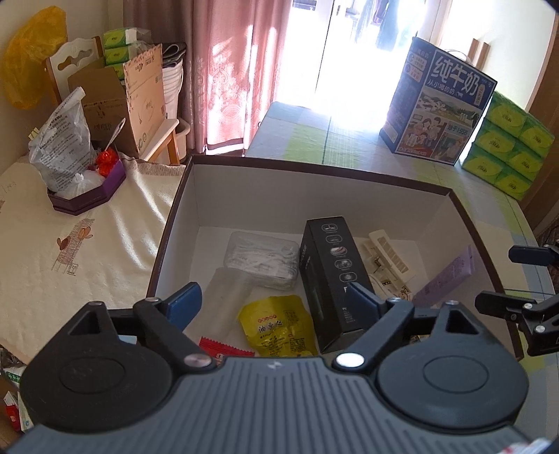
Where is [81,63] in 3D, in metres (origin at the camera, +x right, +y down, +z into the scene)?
(-0.880, -0.720, 0.769)

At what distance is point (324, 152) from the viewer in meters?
0.509

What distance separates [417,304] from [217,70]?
4.926 feet

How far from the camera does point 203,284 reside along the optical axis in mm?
290

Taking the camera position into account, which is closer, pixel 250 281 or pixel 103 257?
pixel 250 281

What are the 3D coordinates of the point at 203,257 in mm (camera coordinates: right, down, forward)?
(-88, 44, 314)

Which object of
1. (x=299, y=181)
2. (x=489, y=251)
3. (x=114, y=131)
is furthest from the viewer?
(x=114, y=131)

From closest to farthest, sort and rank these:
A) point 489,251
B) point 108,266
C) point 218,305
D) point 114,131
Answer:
point 218,305 < point 489,251 < point 108,266 < point 114,131

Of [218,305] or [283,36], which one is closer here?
[218,305]

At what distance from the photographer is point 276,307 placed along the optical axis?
0.871 ft

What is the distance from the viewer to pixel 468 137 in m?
0.510

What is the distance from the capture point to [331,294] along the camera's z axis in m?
0.218

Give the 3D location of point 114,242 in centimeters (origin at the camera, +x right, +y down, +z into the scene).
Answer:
(-44.4, 5.8, 62.3)

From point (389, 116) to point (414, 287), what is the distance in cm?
43.2

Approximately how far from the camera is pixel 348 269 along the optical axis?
237 mm

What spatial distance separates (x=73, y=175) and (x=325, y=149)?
78.8cm

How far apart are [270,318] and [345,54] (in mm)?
1640

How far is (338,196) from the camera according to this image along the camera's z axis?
30.8cm

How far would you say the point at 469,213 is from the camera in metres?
0.460

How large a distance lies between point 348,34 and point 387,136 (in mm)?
1178

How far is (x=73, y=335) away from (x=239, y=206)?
261 mm

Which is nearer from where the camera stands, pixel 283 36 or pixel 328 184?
pixel 328 184

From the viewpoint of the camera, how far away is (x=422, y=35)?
108.8 cm
